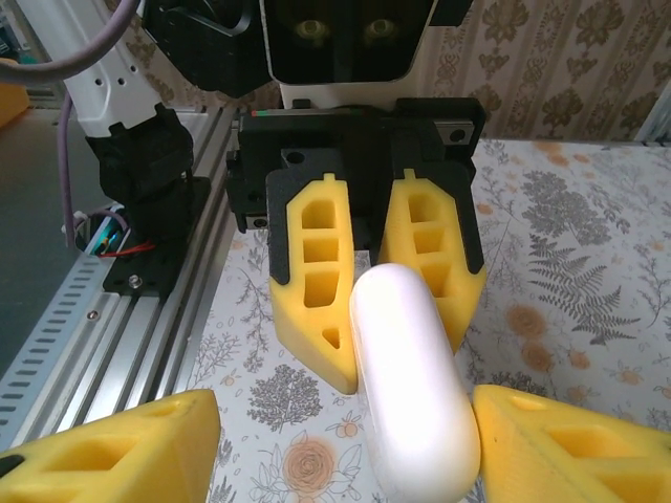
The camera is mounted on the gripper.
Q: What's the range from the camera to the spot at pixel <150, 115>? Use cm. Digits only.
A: 37.6
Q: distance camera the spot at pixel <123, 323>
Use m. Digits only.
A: 0.403
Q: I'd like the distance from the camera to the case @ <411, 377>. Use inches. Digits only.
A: 3.6
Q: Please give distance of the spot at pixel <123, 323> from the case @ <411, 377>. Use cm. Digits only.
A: 39.0
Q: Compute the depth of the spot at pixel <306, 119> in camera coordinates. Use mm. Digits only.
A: 147
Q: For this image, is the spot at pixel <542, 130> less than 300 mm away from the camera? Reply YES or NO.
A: NO
